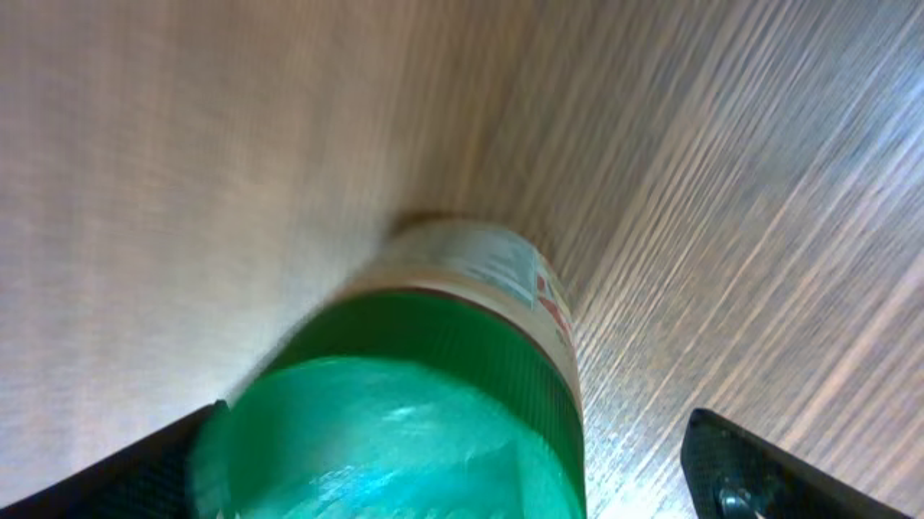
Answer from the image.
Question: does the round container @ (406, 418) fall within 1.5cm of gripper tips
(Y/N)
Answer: N

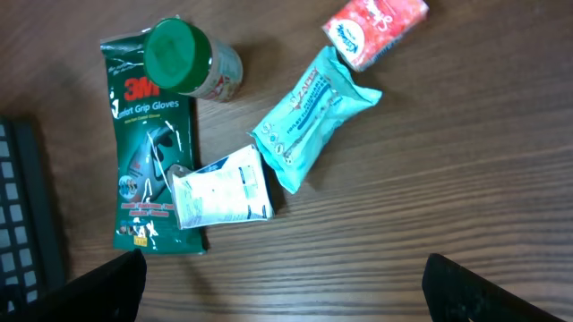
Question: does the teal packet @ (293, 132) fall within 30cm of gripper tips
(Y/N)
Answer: Y

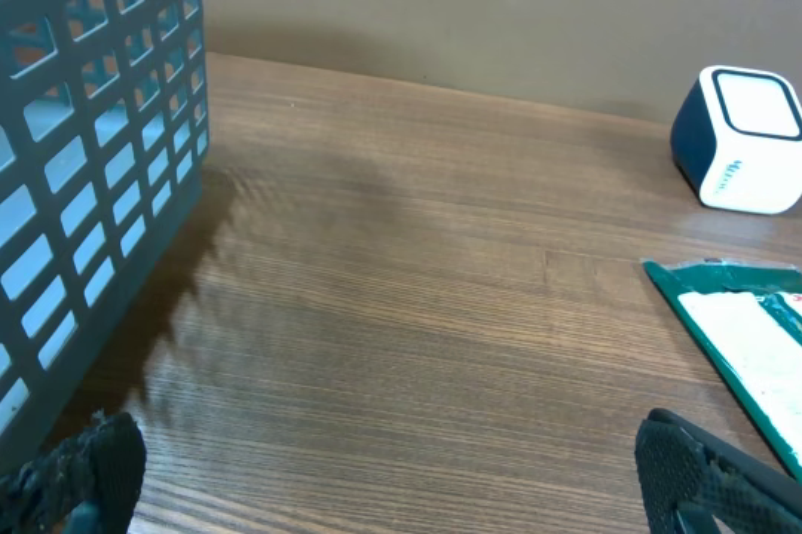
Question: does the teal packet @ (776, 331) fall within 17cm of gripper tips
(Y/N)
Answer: N

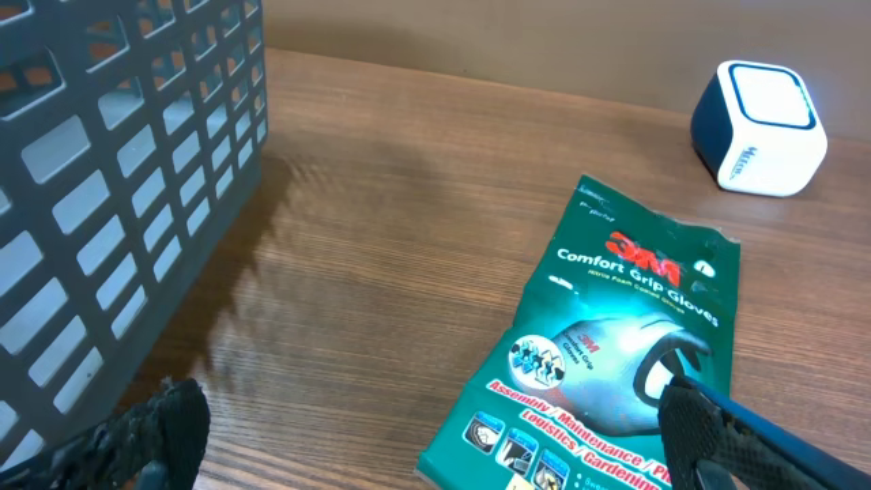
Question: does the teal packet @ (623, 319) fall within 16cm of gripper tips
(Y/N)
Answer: N

